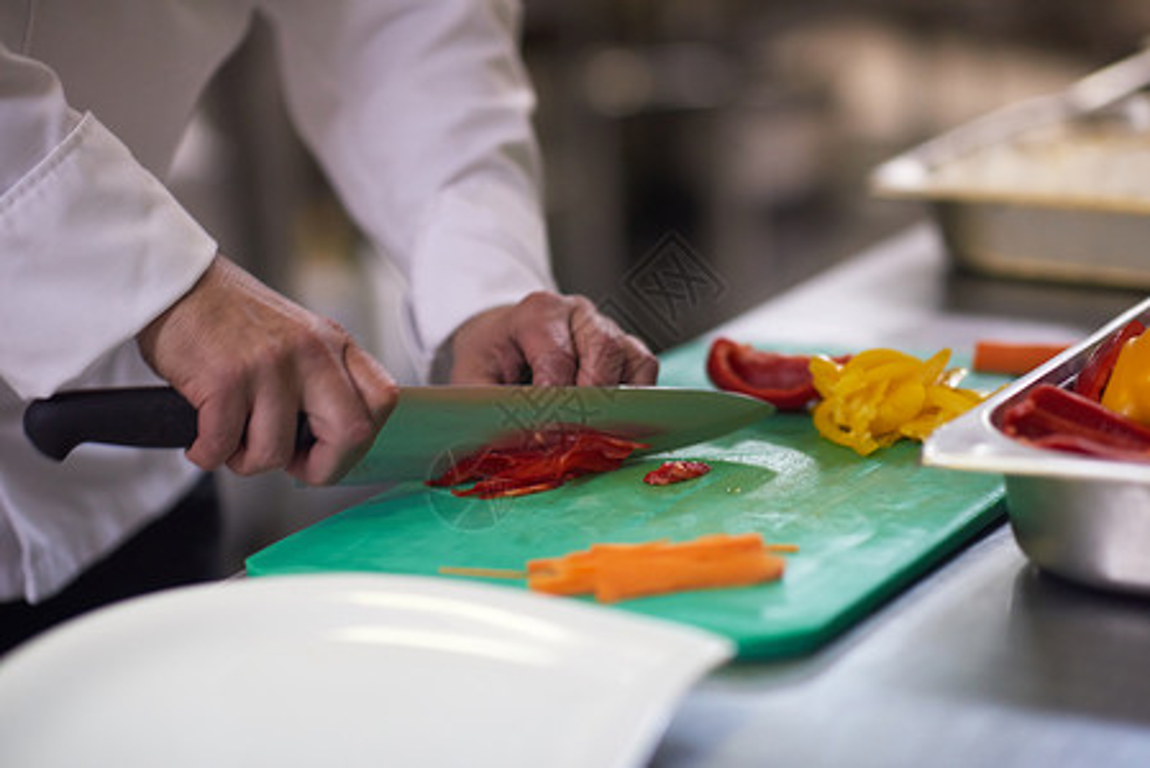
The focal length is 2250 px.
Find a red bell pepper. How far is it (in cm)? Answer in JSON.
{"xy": [761, 375], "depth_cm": 129.3}
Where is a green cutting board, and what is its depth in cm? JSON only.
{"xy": [733, 497], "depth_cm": 112.9}
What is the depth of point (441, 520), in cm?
112.9
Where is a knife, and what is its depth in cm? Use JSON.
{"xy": [413, 418], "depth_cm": 113.1}
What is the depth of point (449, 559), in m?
1.081
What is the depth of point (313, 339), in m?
1.079
